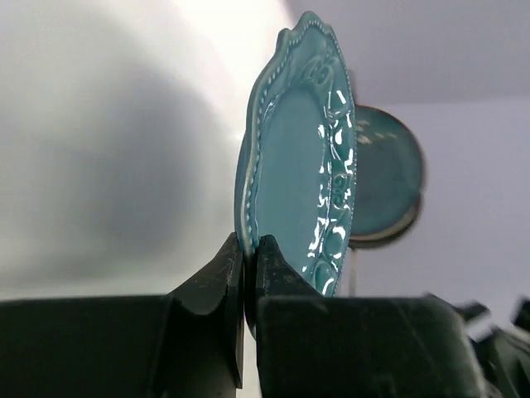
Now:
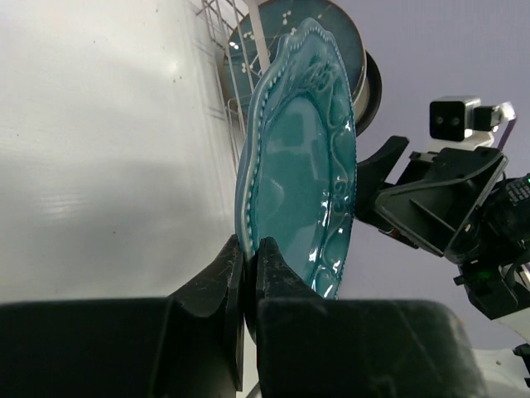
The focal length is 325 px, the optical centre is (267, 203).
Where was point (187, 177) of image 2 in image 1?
hidden
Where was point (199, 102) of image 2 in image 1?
hidden
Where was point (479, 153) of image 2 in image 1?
moved
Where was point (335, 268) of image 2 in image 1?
moved
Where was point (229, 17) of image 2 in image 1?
hidden
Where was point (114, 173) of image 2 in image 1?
[183, 256]
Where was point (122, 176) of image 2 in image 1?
[188, 259]
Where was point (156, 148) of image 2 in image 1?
[220, 229]
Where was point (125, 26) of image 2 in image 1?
[229, 106]
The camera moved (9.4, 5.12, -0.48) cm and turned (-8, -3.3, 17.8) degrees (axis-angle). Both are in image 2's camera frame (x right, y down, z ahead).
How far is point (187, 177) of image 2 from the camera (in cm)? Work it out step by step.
Match in image 1: hidden, so can't triangulate
Estimated depth ≈ 39.3 cm
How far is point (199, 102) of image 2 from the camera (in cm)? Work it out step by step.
Match in image 1: hidden, so can't triangulate
Estimated depth ≈ 45.5 cm
